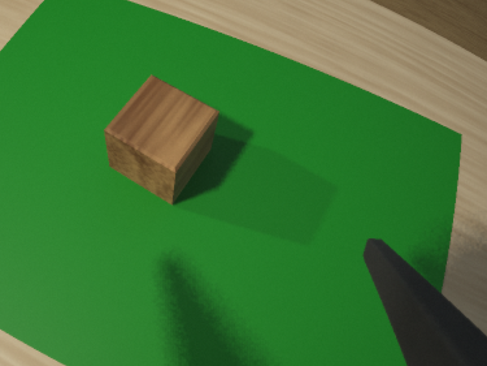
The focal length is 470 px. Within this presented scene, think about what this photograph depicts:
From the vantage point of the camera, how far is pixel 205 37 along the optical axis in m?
0.272

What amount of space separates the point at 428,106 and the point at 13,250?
0.252 m

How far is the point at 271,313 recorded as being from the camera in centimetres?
20.9

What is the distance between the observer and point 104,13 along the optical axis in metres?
0.268

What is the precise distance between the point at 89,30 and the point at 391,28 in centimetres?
20.4

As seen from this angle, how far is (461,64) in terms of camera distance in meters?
0.306

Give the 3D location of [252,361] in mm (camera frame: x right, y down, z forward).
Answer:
(5, 78, 198)

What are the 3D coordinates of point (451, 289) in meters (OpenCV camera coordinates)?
(0.111, 0.057, 0.230)

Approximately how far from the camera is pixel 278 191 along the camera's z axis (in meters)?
0.236

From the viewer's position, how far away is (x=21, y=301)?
18.8 centimetres

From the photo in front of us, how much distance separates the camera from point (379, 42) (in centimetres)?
29.8

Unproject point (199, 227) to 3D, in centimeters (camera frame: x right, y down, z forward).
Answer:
(-2.1, 2.1, 22.0)

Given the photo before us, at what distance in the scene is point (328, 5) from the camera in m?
0.305

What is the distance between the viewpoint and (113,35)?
0.856ft
